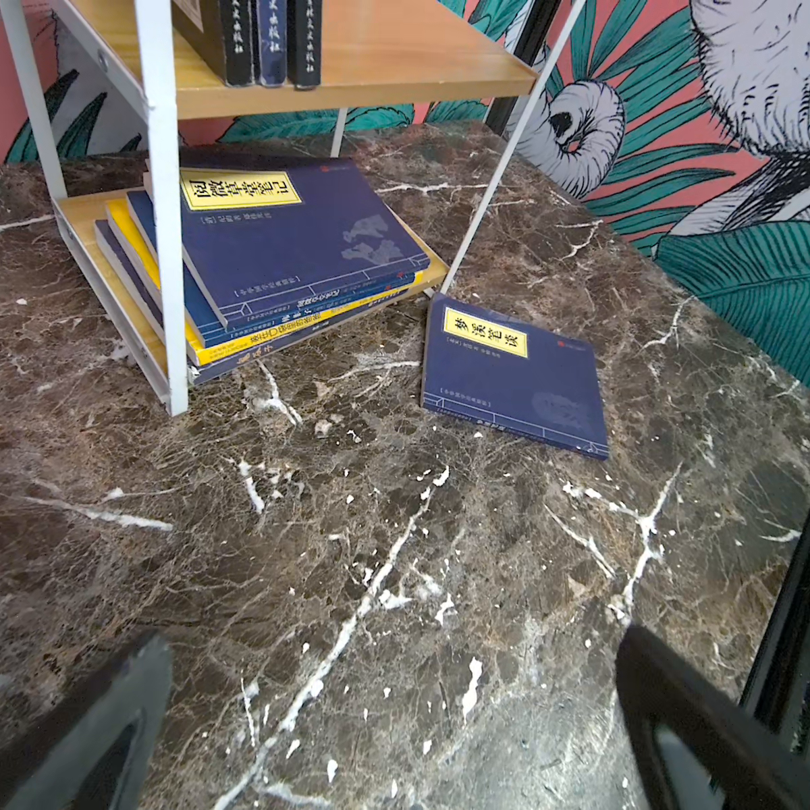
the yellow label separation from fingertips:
40 cm
